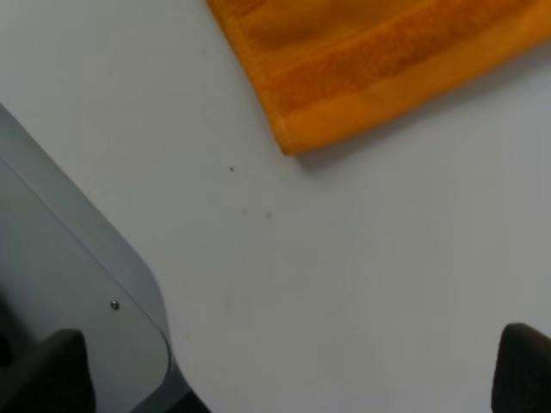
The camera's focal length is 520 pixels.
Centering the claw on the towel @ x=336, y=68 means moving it 27 millimeters to the right and 42 millimeters up.
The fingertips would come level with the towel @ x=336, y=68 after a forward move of 132 millimeters.
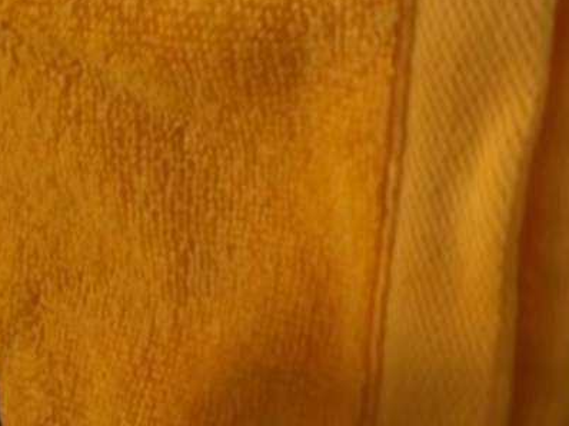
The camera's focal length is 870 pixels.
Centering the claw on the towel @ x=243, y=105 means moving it 11 millimeters to the left and 32 millimeters up.
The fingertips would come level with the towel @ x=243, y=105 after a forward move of 21 millimeters.
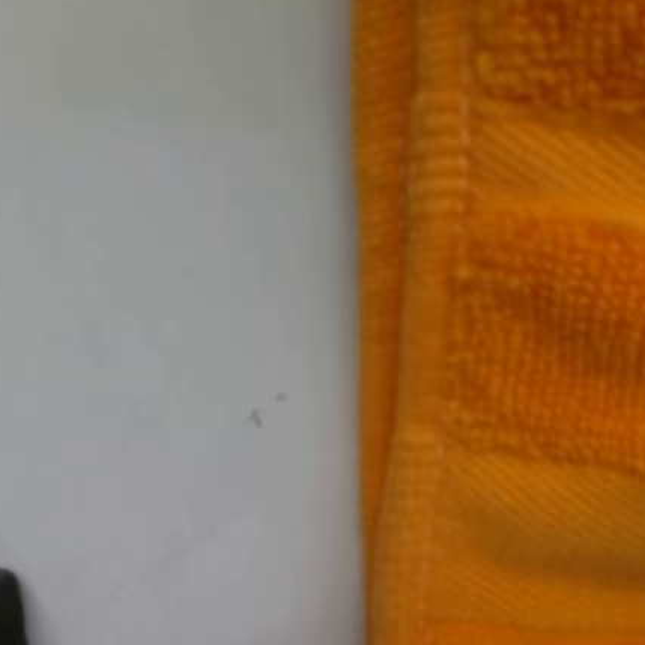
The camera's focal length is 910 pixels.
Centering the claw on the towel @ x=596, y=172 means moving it 22 millimeters to the right and 55 millimeters up.
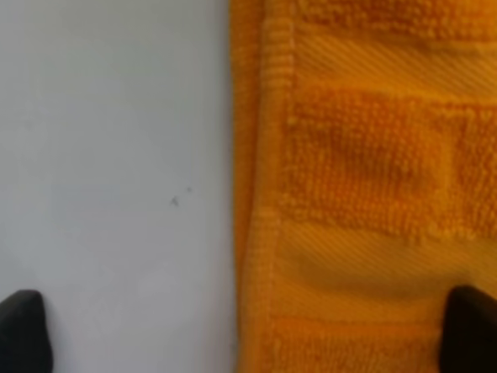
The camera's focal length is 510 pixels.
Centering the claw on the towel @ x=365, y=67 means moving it 22 millimeters to the right and 55 millimeters up.
